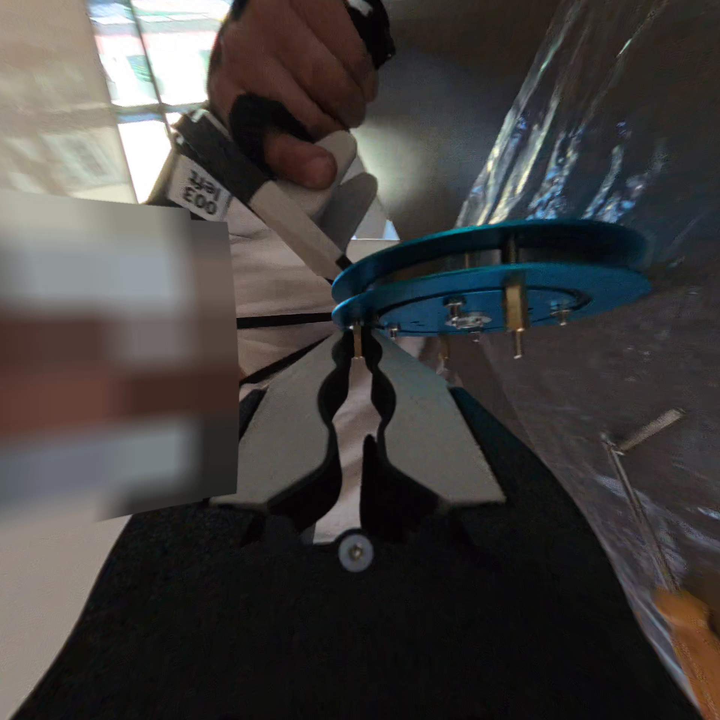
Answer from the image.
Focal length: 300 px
Input: Camera-to-point <44, 698> range in cm? Round it. Return JSON.
Output: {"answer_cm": 4}
Input: Say the depth of point <598, 572>. [cm] Round it. Return JSON.
Output: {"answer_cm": 5}
Input: At what distance from the camera does point <163, 129> appear in cm? Round it. Return JSON.
Output: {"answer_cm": 238}
Input: Measure point <163, 129> to point <53, 554>, straight line. [cm] Round it. Return JSON.
Output: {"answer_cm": 289}
Input: distance from camera to point <528, 201> in cm? Round it. Return JSON.
Output: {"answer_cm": 16}
Input: Can you tell how far point <501, 182> is from the camera in cm? Round it. Return JSON.
Output: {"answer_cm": 17}
Input: Estimate depth: point <457, 109>. [cm] Round it. Return JSON.
Output: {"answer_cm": 19}
